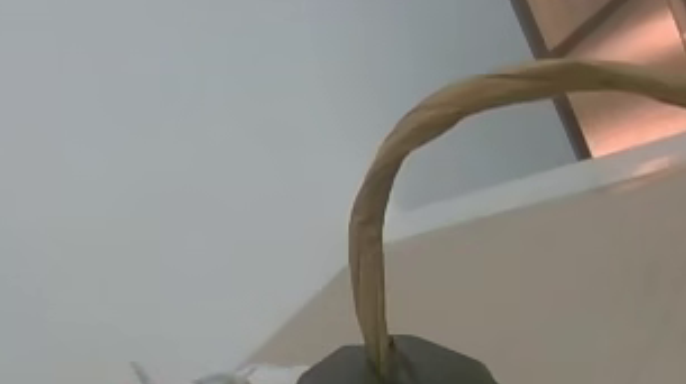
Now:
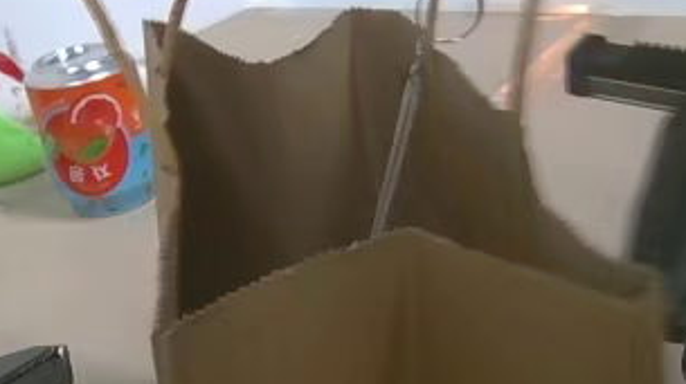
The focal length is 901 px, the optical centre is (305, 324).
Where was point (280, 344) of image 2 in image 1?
out of view
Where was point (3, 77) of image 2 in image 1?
out of view
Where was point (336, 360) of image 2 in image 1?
out of view
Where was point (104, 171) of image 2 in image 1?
out of view
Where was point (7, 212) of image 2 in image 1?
out of view
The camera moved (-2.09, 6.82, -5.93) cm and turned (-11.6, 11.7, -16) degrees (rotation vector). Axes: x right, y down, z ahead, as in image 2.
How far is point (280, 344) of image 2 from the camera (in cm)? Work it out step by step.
In image 1: out of view, so can't triangulate
Depth ≈ 14.3 cm
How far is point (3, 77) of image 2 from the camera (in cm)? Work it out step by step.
In image 1: out of view, so can't triangulate
Depth ≈ 60.5 cm
